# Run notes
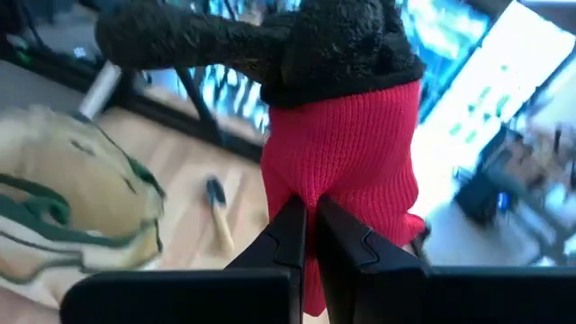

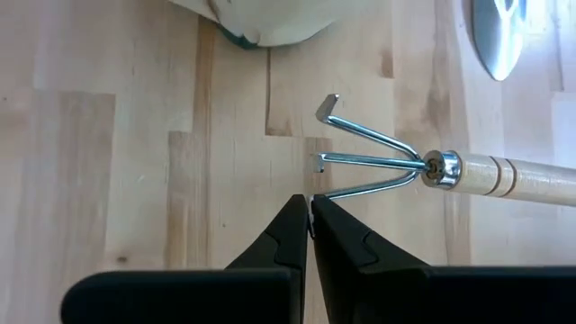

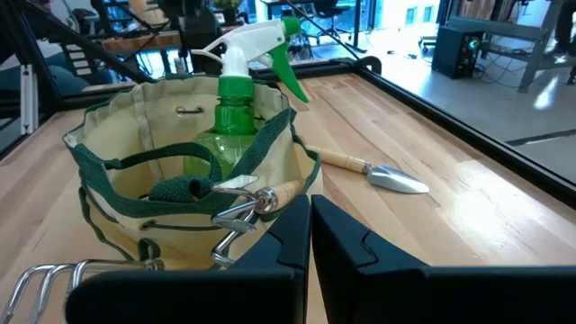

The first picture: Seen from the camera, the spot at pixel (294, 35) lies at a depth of 0.3 feet.
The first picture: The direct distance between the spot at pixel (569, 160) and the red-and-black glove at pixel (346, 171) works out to 12.6 feet.
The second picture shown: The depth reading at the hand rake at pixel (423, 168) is 0.4 feet.
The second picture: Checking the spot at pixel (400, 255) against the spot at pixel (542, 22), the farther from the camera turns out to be the spot at pixel (542, 22).
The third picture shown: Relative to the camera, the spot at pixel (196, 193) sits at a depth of 0.5 feet.
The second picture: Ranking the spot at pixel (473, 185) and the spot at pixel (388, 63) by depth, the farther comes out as the spot at pixel (388, 63).
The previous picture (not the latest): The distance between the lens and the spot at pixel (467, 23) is 0.7 feet.
